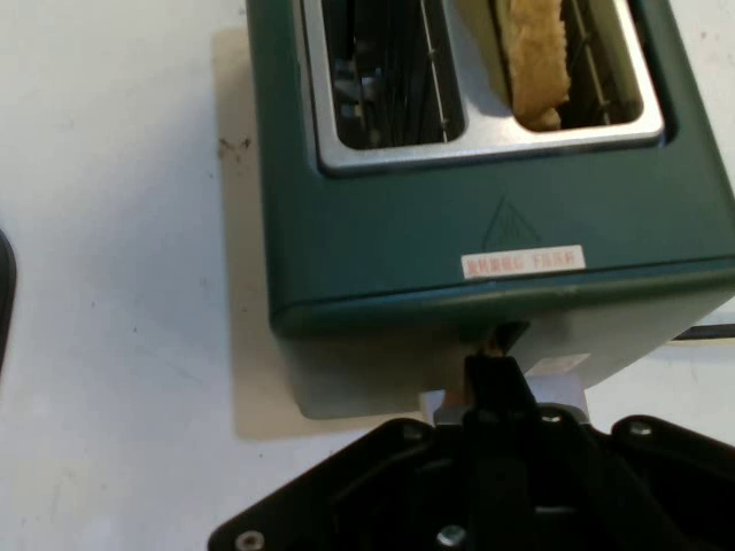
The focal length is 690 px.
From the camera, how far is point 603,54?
0.20 meters.
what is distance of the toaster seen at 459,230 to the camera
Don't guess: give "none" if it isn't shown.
0.18 meters.
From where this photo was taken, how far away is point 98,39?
0.40 meters.
